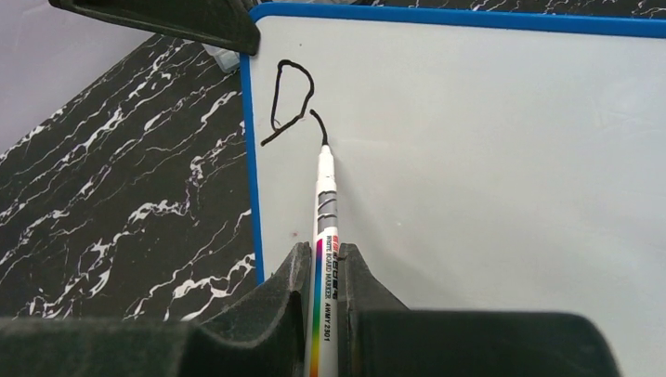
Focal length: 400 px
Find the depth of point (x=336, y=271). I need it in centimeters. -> 11.5
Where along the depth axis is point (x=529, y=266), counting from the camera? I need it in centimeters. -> 18.1
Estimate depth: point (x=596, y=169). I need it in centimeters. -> 15.5
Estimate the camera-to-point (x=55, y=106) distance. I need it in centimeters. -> 54.3
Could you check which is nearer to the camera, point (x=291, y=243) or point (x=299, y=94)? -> point (x=299, y=94)
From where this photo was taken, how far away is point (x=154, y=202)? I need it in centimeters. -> 40.7
